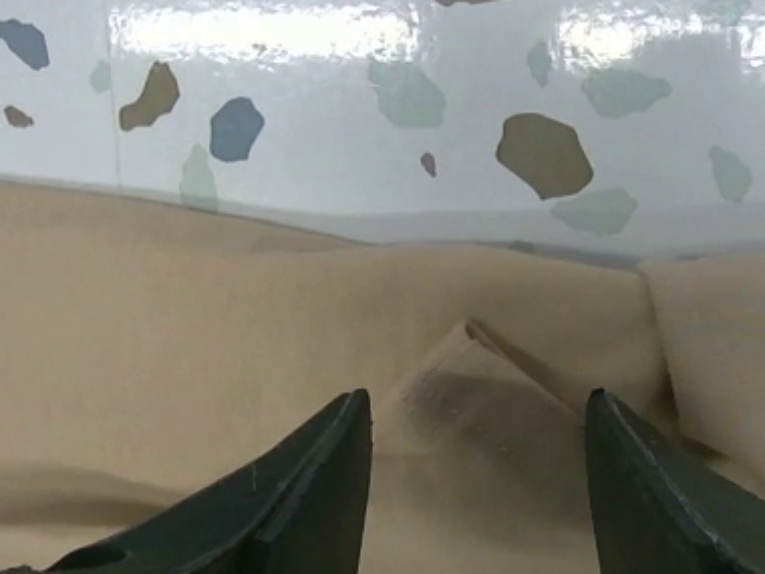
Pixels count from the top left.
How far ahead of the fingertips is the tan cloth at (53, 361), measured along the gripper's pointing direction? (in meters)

The tan cloth at (53, 361) is 0.041 m ahead.

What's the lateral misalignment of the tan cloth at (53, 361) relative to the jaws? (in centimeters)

My estimate is 11.2 cm left.

